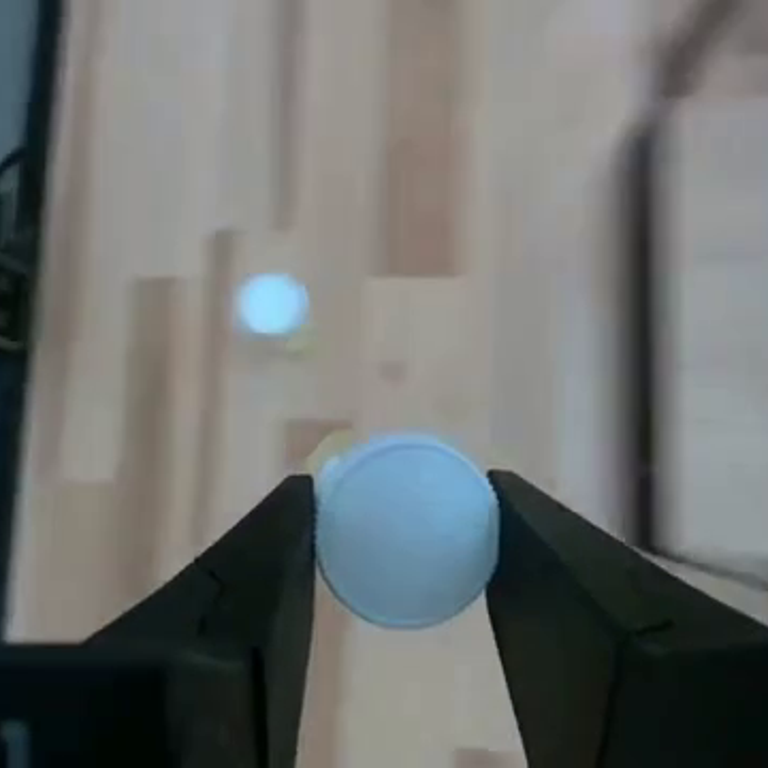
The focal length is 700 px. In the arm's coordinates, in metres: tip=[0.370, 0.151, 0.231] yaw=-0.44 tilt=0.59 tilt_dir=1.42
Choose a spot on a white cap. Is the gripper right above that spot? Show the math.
White cap: pixel (406, 536)
Where the gripper would land: (394, 506)
Gap right in the image ≈ 0.003 m
Gap up in the image ≈ -0.004 m
Image right, in the arm's axes = (cos(yaw), sin(yaw)) = (cos(-0.44), sin(-0.44)) = (0.905, -0.426)
Image up, in the arm's axes = (-sin(yaw), cos(yaw)) = (0.426, 0.905)
Move = gap right × image right + gap up × image up = 0.003 × (0.905, -0.426) + (-0.004) × (0.426, 0.905) = (0.001, -0.005) m
New position = tip + move = (0.370, 0.151) + (0.001, -0.005) = (0.371, 0.146) m
Length of the move = √(0.001² + (-0.005)²) = 0.005 m
Lined up (within 0.02 m)? 0.005 < 0.02, so yes
